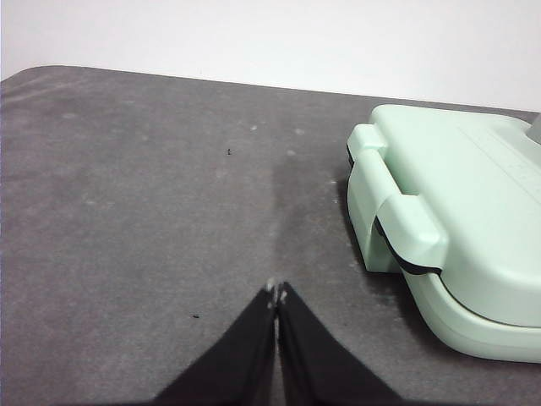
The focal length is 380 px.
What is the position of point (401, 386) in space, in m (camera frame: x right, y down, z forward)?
(0.074, 0.109, 0.229)

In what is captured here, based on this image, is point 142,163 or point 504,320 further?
point 142,163

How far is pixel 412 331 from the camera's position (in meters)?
0.264

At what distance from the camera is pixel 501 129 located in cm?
36.4

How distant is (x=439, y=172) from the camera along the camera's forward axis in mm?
277

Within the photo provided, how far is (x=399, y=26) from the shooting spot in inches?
25.62

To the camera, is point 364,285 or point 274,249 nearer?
point 364,285

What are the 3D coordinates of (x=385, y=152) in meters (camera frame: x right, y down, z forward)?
(0.093, -0.044, 0.330)

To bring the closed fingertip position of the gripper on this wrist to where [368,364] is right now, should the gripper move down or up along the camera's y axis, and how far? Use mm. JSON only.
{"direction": "down", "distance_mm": 70}

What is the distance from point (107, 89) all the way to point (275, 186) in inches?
14.17

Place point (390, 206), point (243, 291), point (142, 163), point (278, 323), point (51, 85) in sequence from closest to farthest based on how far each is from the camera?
point (278, 323) → point (390, 206) → point (243, 291) → point (142, 163) → point (51, 85)

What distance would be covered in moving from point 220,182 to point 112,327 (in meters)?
0.192

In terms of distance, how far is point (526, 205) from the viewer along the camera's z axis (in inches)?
9.76

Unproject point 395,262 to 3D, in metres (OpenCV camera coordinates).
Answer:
(0.090, 0.045, 0.294)

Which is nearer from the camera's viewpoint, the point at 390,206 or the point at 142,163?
the point at 390,206

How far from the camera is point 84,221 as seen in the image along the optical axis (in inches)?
12.78

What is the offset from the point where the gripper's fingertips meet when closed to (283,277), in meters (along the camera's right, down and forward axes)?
(0.004, 0.027, 0.173)

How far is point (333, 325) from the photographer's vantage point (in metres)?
0.262

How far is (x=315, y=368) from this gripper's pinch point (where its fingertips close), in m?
0.049

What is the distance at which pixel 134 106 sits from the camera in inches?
21.66

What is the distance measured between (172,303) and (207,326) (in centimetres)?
3.1

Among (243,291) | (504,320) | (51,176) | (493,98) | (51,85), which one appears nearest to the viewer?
(504,320)

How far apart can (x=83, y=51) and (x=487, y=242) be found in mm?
688

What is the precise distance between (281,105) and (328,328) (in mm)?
433

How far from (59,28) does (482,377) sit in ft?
2.432

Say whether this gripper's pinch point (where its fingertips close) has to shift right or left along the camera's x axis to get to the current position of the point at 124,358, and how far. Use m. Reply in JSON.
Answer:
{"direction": "left", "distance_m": 0.090}

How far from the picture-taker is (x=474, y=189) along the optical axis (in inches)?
10.22
